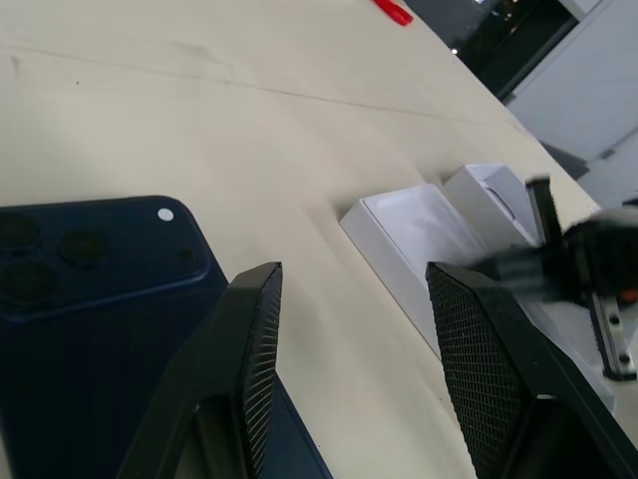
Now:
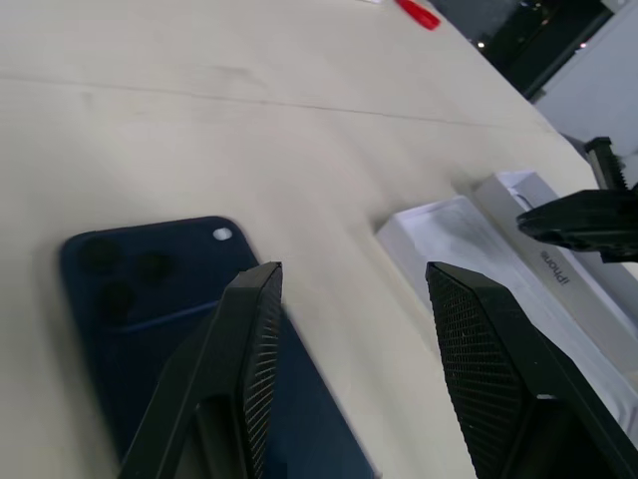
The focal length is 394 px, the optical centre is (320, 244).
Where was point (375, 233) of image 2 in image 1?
[339, 218]
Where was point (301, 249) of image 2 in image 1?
[258, 235]
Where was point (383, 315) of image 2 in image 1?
[346, 306]
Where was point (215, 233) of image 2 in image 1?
[158, 213]
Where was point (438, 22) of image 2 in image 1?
[410, 18]
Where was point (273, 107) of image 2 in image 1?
[233, 88]
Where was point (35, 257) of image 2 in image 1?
out of view
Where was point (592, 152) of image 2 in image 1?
moved
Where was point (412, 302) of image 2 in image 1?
[377, 293]
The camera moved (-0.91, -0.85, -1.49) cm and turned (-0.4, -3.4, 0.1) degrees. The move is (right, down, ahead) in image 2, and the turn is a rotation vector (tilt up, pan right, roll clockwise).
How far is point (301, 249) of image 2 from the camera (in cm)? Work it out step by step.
Same point in image 1: (258, 235)
Lens distortion: small
With the camera's turn undone = (258, 235) rotated by (0.4, 3.4, -0.1) degrees = (282, 232)
Parallax in x = 282 - 301 = -19 px
Pixels from centre = 282 - 320 = -38 px
Depth = (focal length * move right - pixels from centre * move ahead) / parallax = (394 * (-0.91) - (-38) * (-1.49)) / (-19) = (-358.54 - 56.62) / (-19) = -415.16 / (-19) = 21.9 cm
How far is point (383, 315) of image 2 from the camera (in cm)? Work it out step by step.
Same point in image 1: (346, 306)
Lens distortion: small
With the camera's turn undone = (346, 306) rotated by (0.4, 3.4, -0.1) degrees = (370, 303)
Parallax in x = 370 - 383 = -13 px
Pixels from centre = 370 - 320 = 50 px
Depth = (focal length * move right - pixels from centre * move ahead) / parallax = (394 * (-0.91) - 50 * (-1.49)) / (-13) = (-358.54 - (-74.5)) / (-13) = -284.04 / (-13) = 21.8 cm
